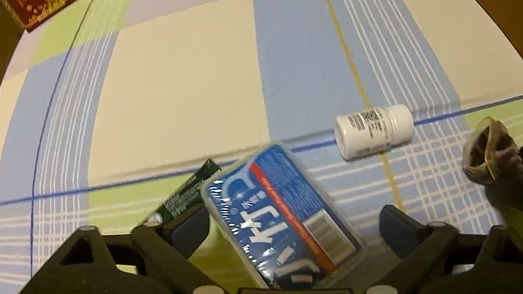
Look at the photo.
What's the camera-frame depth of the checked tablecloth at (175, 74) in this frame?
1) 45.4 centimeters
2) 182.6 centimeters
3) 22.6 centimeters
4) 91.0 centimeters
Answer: 3) 22.6 centimeters
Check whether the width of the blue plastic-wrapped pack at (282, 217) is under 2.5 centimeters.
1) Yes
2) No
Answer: 2) No
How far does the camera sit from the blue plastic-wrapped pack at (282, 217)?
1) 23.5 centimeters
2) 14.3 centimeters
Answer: 2) 14.3 centimeters
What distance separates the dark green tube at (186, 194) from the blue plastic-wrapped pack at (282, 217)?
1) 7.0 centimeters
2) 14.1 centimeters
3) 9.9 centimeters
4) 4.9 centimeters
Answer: 1) 7.0 centimeters
